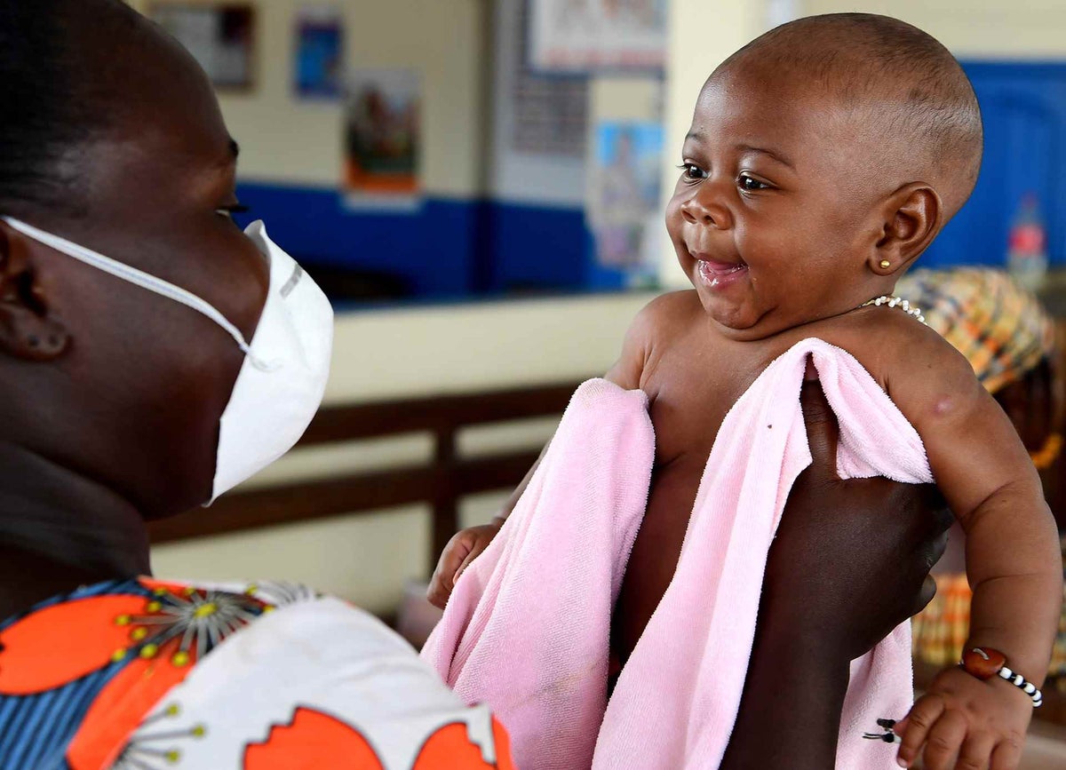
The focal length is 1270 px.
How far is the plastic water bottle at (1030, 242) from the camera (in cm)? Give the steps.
Opposite edges: (1027, 193), (1027, 289)
Real span ≈ 37.1 cm
Apparent span = 289 - 193 = 96 px
Distance = focal length × real span / apparent span = 1270 × 37.1 / 96 = 490.8 cm
